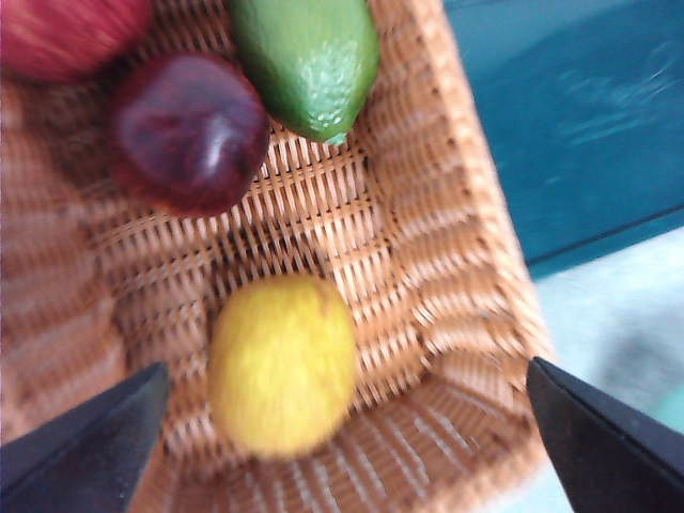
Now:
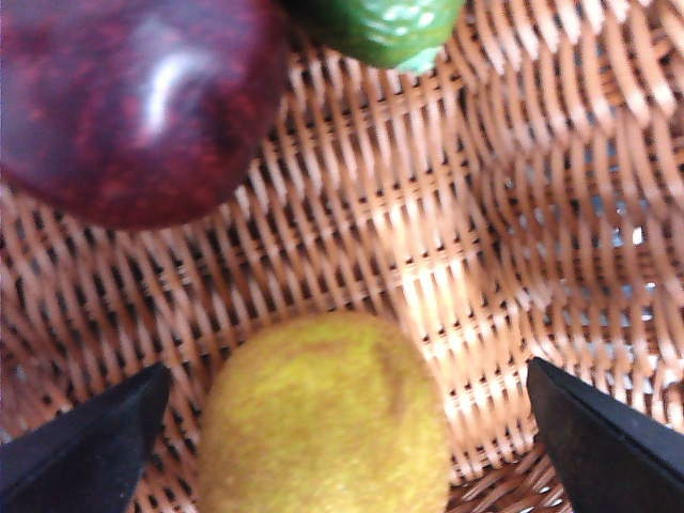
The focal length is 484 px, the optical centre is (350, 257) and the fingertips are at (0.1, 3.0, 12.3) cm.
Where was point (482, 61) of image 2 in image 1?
[374, 142]
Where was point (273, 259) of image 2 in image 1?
[253, 252]
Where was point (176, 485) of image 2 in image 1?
[195, 400]
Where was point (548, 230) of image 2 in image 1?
[415, 238]
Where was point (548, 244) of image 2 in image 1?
[416, 247]
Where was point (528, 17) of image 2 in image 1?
[392, 120]
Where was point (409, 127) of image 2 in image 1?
[335, 177]
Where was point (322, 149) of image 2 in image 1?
[285, 188]
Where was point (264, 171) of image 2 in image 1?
[250, 200]
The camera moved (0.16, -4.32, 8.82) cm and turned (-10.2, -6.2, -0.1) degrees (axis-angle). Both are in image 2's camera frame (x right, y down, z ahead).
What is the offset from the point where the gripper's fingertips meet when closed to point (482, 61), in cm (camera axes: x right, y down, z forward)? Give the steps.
Same point in image 1: (374, 142)
Lens distortion: small
With the camera's turn undone = (374, 142) rotated by (10.2, 6.2, 0.1) degrees = (431, 44)
Shift in x = 431 − 482 = -51 px
Pixels from centre = 431 − 350 = 81 px
Depth = (focal length × move right − pixels from centre × move ahead) ÷ shift = (484 × 0.16 − 81 × 8.82) ÷ (-51) = (77.44 − 714.42) ÷ (-51) = -636.98 ÷ (-51) = 12.5 cm
Right of the camera = (x − centre x) × depth ÷ focal length = (482 − 350) × 12.5 ÷ 484 = 3.4 cm
Down from the camera = (y − centre y) × depth ÷ focal length = (61 − 257) × 12.5 ÷ 484 = -5.1 cm
From the fingertips = (right, down, depth) − fingertips = (3.4, -5.1, 12.5) − (0.1, 3.0, 12.3) = (3.3, -8.1, 0.2) cm
Between the fingers? no
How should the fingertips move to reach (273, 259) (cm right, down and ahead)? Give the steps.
Same point in image 1: (253, 252)
Lens distortion: small
With the camera's turn undone = (253, 252) rotated by (10.2, 6.2, 0.1) degrees = (306, 165)
Shift in y = 165 − 259 = -94 px
Pixels from centre = 165 − 257 = -92 px
Depth = (focal length × move down − pixels from centre × move ahead) ÷ shift = (484 × (-4.32) − (-92) × 8.82) ÷ (-94) = (-2090.88 − (-811.44)) ÷ (-94) = -1279.44 ÷ (-94) = 13.6 cm
Right of the camera = (x − centre x) × depth ÷ focal length = (273 − 350) × 13.6 ÷ 484 = -2.2 cm
Down from the camera = (y − centre y) × depth ÷ focal length = (259 − 257) × 13.6 ÷ 484 = 0.1 cm
From the fingertips = (right, down, depth) − fingertips = (-2.2, 0.1, 13.6) − (0.1, 3.0, 12.3) = (-2.3, -2.9, 1.3) cm
Between the fingers? no
